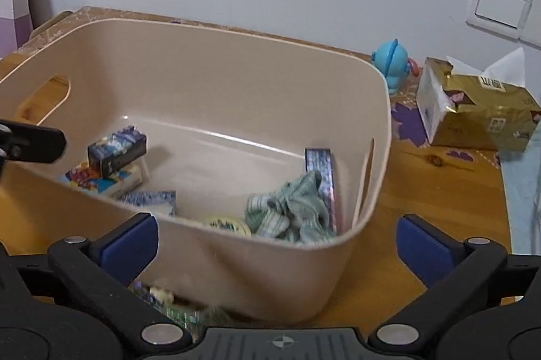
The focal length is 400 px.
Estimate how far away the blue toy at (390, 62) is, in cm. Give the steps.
True size ~ 5.0 cm
Opposite edges: (379, 47), (402, 78)
Apparent size = sqrt((402 - 379)**2 + (78 - 47)**2) = 39 px
Distance from the camera = focal length * true size / apparent size = 400 * 5.0 / 39 = 51.3 cm
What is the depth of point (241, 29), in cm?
63.6
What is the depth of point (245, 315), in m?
0.241
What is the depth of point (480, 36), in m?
0.525
